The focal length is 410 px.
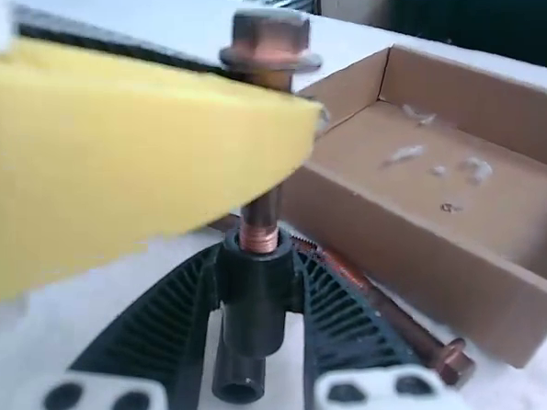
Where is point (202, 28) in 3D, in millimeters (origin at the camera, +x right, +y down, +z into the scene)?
(-82, -203, 477)

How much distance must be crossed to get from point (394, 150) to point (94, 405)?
0.238 metres

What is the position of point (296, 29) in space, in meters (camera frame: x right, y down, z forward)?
(0.005, -0.037, 0.087)

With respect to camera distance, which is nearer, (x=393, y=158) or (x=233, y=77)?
(x=233, y=77)

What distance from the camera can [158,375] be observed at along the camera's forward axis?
80 millimetres

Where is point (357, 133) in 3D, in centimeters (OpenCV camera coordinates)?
(5.7, -4.9, 28.3)

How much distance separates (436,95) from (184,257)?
0.197 metres

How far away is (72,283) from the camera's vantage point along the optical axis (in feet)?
0.652

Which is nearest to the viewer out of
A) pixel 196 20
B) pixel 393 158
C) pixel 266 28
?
pixel 266 28

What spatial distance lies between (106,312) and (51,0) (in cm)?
55.1

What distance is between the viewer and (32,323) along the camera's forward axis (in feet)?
0.595

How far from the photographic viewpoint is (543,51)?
477 millimetres

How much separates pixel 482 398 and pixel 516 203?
117mm

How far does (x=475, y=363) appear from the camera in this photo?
16.6 centimetres

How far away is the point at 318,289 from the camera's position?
108 millimetres

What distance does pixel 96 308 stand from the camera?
7.39 inches

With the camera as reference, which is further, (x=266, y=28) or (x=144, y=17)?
(x=144, y=17)

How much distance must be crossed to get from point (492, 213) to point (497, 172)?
0.040 m

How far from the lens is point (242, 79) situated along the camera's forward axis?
0.294ft

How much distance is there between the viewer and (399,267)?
0.174 m

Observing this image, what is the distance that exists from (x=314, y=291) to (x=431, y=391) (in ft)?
0.128

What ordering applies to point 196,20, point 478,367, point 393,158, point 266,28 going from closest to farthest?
point 266,28 → point 478,367 → point 393,158 → point 196,20

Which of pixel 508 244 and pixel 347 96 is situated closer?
pixel 508 244
